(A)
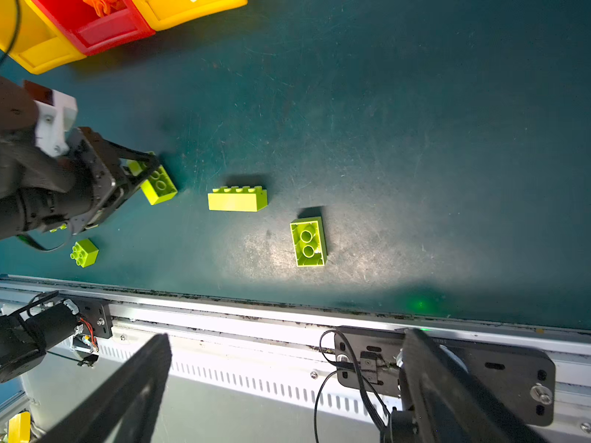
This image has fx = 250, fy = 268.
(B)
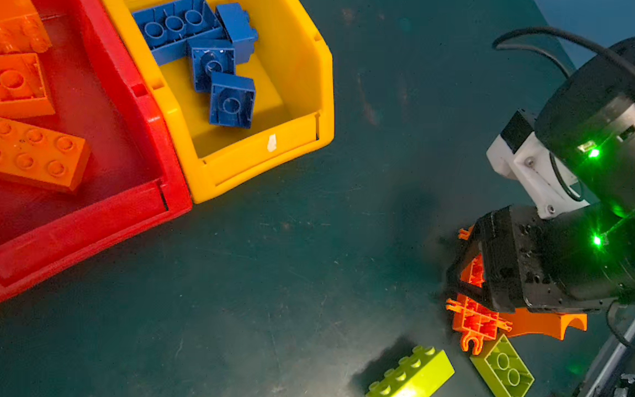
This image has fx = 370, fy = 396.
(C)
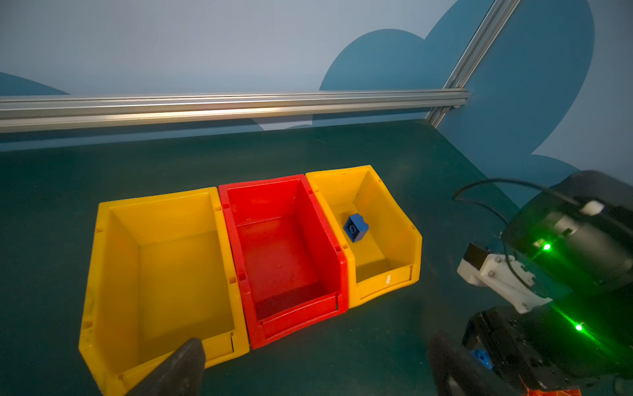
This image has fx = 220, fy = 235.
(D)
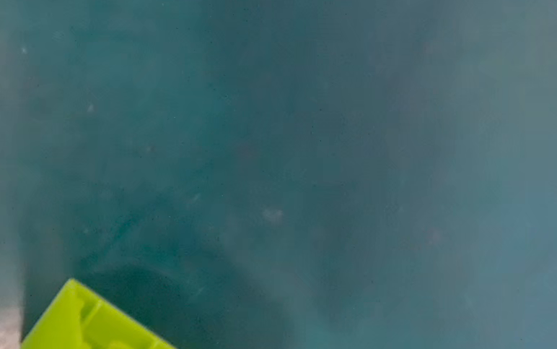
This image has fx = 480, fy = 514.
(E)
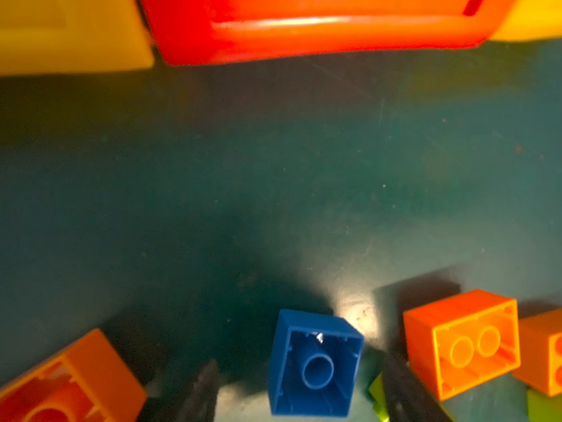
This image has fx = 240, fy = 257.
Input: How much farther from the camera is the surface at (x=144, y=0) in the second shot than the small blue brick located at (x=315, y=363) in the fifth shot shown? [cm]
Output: 20.1 cm
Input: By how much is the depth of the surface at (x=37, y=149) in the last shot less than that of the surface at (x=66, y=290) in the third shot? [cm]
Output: 16.3 cm
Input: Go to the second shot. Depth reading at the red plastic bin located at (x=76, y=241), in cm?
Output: 22.1 cm
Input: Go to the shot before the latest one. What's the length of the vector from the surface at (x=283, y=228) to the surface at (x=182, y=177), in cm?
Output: 2.6 cm
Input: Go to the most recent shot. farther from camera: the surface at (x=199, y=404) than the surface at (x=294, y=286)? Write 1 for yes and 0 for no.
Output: 0
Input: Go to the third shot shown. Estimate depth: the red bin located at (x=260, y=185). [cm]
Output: 29.9 cm
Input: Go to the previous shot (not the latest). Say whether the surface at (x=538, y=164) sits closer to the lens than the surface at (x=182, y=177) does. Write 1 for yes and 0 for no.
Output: 0
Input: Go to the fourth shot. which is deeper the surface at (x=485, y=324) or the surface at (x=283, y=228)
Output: The surface at (x=485, y=324)
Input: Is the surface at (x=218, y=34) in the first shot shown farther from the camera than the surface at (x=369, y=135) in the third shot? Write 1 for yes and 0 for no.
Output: 0
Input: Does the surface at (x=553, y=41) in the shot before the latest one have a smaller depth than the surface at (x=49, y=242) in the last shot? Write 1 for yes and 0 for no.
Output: 0
